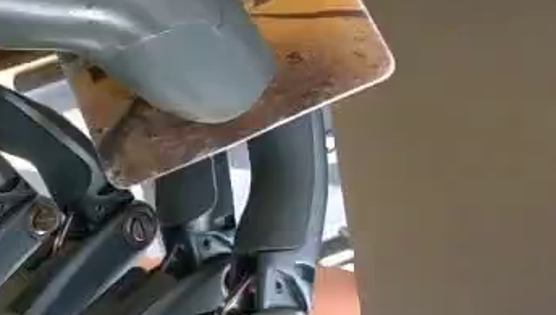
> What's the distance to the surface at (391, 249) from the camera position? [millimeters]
253mm
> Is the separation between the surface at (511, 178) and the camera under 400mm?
yes
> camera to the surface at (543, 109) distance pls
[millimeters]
245mm
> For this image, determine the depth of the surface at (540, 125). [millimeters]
243mm
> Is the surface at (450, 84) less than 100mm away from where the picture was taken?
no
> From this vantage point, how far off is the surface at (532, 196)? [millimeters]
233mm
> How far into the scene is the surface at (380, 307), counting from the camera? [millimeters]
245mm
